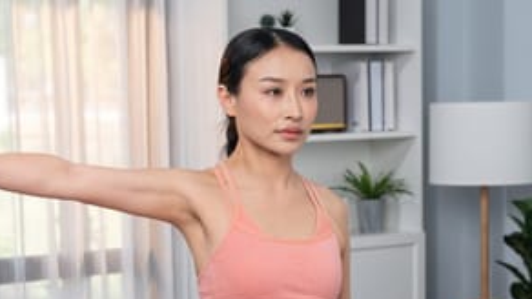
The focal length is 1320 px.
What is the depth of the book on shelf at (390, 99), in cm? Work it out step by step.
Edge pixels: (388, 59), (390, 131)
Actual size ≈ 25.9 cm
Apparent size = sqrt((390 - 388)^2 + (131 - 59)^2) = 72 px
Depth = focal length * actual size / apparent size = 1320 * 25.9 / 72 = 474.8 cm
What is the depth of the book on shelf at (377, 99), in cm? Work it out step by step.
Edge pixels: (375, 60), (376, 131)
Actual size ≈ 25.8 cm
Apparent size = sqrt((376 - 375)^2 + (131 - 60)^2) = 71 px
Depth = focal length * actual size / apparent size = 1320 * 25.8 / 71 = 479.7 cm
